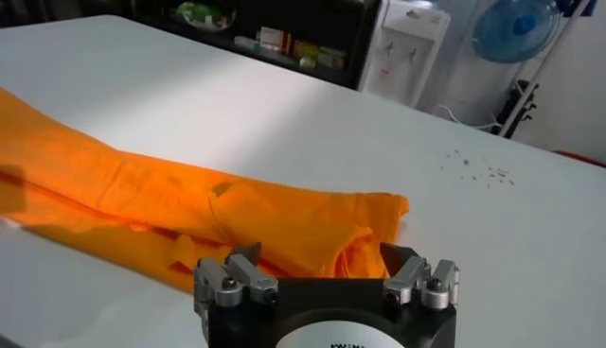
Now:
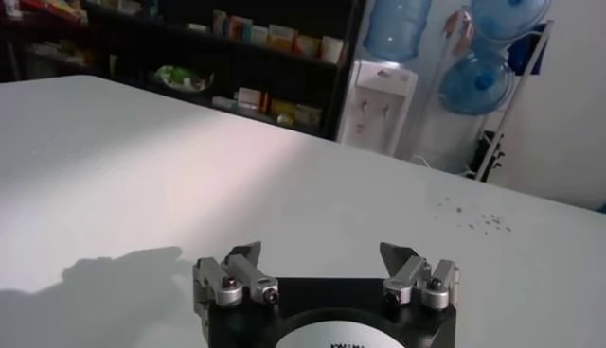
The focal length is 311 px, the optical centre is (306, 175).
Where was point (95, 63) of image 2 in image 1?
[117, 0]
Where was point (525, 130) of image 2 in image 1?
[565, 81]
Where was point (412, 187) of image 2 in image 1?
[423, 138]
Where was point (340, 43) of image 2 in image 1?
out of view
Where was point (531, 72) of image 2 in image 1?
[581, 14]
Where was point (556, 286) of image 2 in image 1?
[545, 236]
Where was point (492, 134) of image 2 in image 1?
[526, 84]
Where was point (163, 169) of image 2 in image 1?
[185, 113]
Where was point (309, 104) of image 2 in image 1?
[332, 47]
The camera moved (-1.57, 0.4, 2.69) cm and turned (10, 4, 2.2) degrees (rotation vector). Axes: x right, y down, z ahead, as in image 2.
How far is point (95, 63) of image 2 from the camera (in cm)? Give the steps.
Match in image 1: (117, 0)
Lens distortion: small
With the camera's turn undone = (117, 0) rotated by (-10, -4, -2.2) degrees = (97, 67)
Disparity in y = 67 - 63 = 4 px, too small to triangulate
Depth ~ 212.7 cm
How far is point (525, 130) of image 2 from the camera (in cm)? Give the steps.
Match in image 1: (565, 81)
Lens distortion: small
With the camera's turn undone = (565, 81) rotated by (-10, -4, -2.2) degrees = (519, 133)
Disparity in x = 519 - 525 = -6 px, too small to triangulate
Depth ~ 169.4 cm
